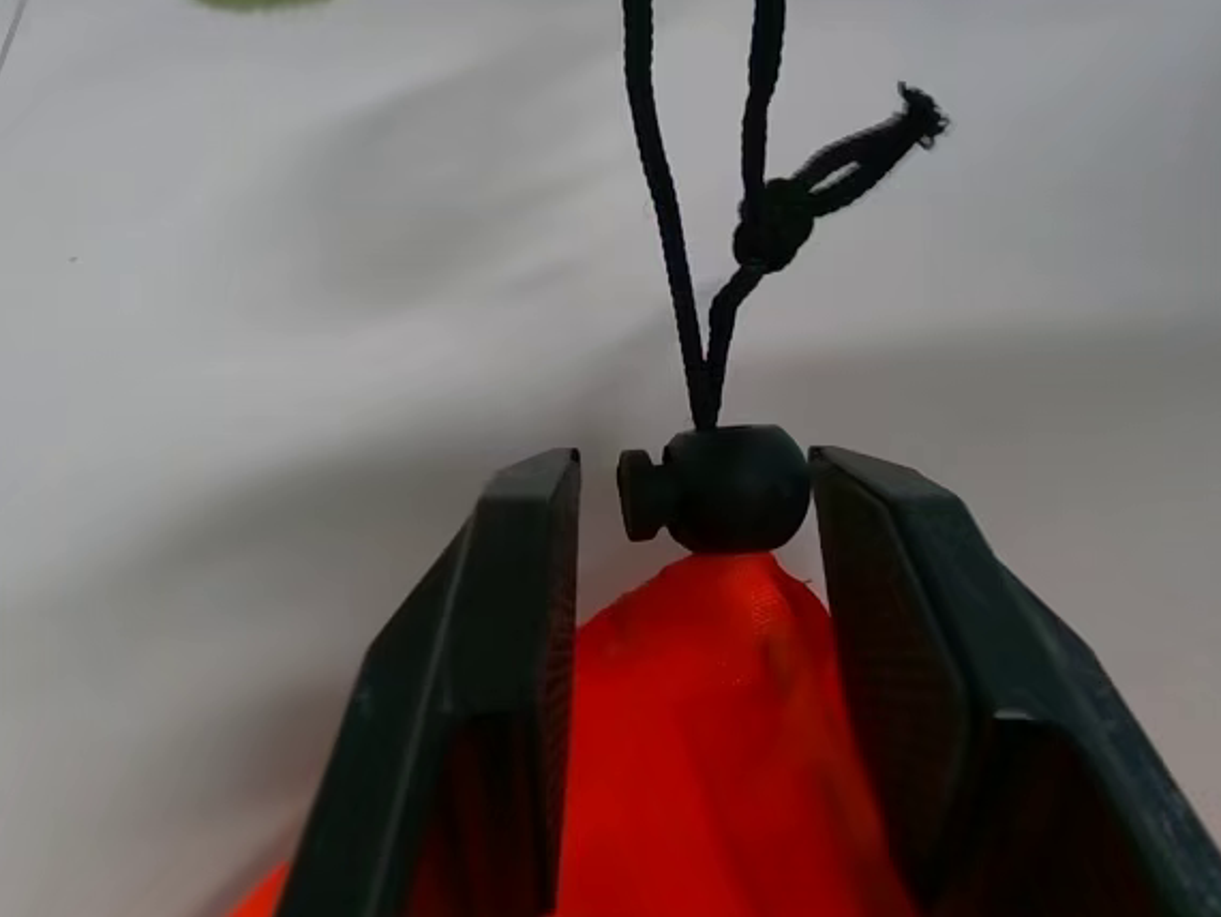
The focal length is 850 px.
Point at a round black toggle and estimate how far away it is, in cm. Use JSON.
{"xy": [727, 489], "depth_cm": 10.3}
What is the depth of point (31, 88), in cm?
23.9
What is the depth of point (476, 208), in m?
0.17
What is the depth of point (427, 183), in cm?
18.1
